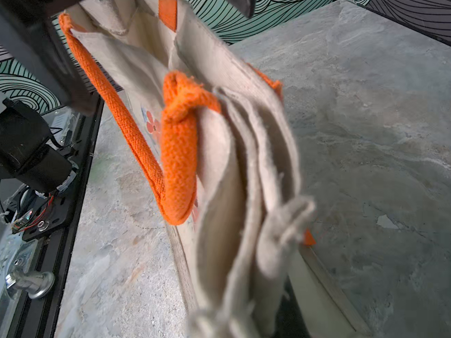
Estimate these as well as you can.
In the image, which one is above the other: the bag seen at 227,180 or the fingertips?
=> the bag seen at 227,180
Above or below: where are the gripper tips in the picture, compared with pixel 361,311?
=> above
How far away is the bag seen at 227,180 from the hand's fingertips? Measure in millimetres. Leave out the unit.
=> 47
